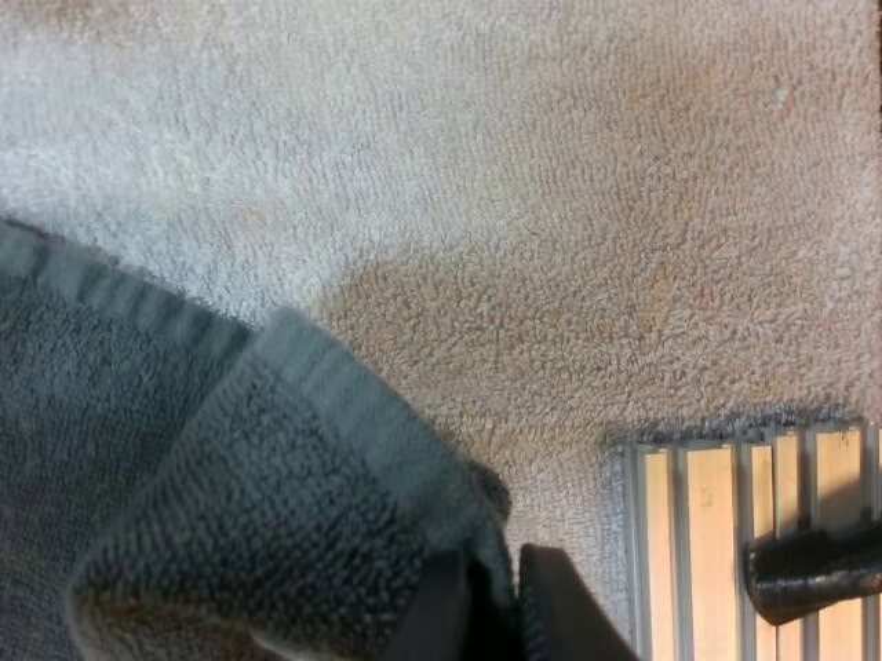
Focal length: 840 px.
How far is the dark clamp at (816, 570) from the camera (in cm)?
22.3
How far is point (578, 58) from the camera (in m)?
0.23
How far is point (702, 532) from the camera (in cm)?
23.5
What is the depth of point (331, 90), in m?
0.23
